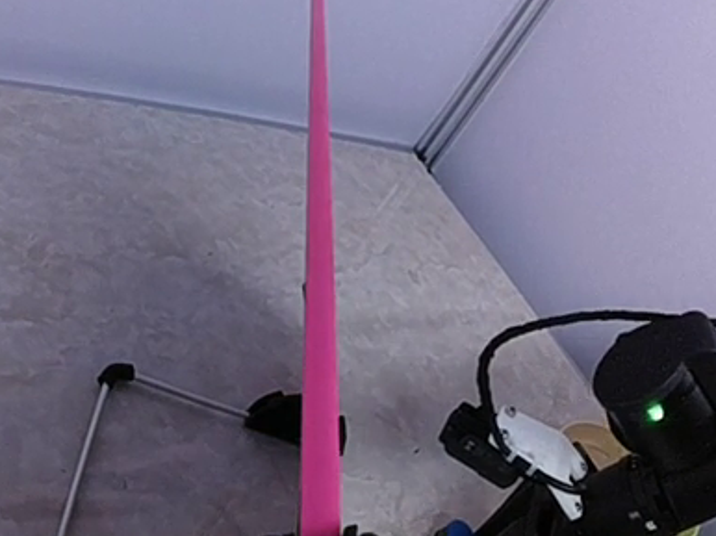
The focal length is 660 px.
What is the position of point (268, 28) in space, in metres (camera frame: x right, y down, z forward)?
(-0.098, -0.265, 0.689)

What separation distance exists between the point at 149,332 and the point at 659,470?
0.339 m

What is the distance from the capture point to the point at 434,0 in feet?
2.549

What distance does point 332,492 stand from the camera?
9.8cm

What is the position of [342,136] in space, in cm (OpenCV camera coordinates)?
(-2.1, -17.9, 87.9)

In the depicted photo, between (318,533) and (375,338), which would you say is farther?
(375,338)

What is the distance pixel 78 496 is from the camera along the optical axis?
12.83 inches

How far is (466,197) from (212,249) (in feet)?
1.681

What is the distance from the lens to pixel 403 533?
1.429 feet

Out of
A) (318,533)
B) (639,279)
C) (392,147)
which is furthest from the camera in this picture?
(392,147)

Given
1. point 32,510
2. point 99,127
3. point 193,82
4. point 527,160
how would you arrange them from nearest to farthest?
point 32,510 → point 99,127 → point 193,82 → point 527,160

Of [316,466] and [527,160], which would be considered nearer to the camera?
[316,466]

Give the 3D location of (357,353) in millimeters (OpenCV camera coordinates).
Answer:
(0, 71, 547)

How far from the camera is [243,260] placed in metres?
0.554

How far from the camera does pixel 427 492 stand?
18.71 inches

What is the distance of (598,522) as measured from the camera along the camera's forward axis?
35.1cm

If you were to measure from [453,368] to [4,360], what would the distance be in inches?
15.57

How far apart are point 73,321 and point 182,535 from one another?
6.29 inches

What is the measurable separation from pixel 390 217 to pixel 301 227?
0.478 feet

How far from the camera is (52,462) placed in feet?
1.083

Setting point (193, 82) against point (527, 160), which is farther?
point (527, 160)

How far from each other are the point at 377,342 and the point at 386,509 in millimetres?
168

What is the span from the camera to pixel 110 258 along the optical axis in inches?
18.37
